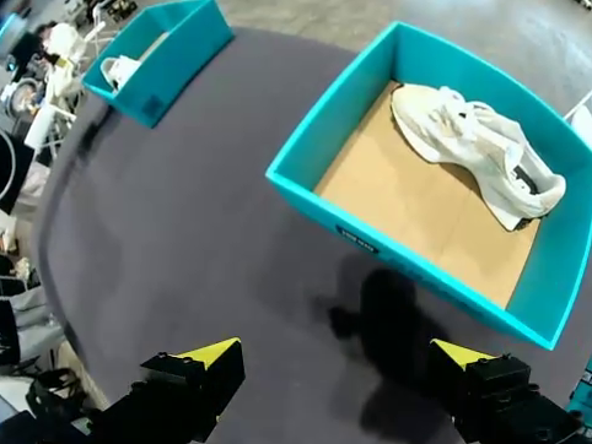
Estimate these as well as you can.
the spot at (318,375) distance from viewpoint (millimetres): 331
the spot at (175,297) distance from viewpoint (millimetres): 406
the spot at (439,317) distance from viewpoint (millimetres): 310
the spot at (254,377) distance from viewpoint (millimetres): 350
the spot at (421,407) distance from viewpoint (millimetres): 284
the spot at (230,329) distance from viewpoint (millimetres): 373
